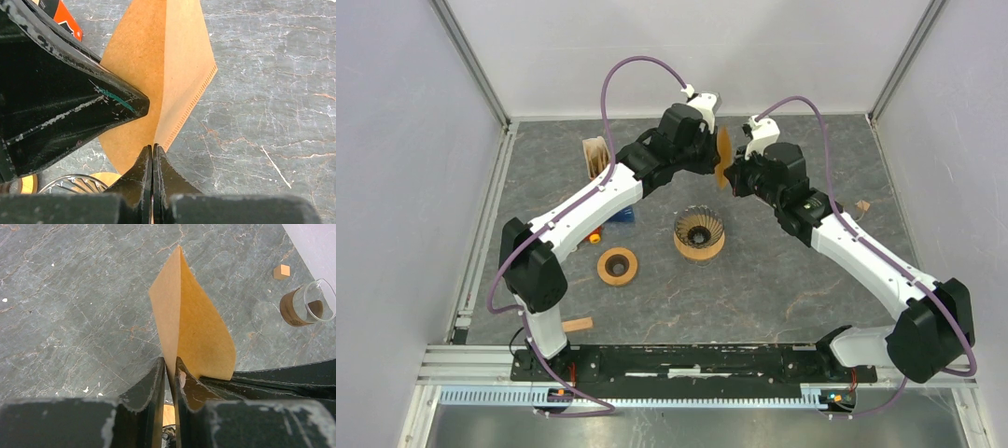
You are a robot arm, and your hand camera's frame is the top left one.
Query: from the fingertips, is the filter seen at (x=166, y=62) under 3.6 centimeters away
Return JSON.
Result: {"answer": false}
